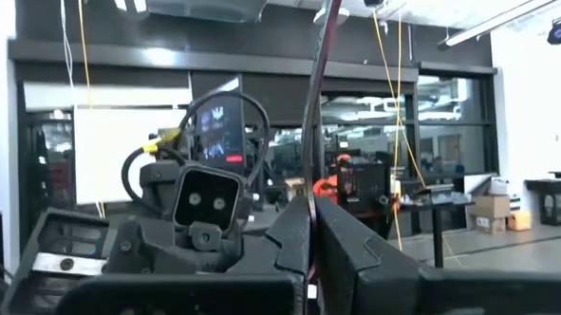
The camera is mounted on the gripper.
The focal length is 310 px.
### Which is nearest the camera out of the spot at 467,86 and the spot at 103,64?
The spot at 103,64 is closer to the camera.

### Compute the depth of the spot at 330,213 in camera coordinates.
It's 0.09 m away.

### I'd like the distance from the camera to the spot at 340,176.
2.41 m or so.

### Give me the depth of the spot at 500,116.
Somewhere near 4.86 m.

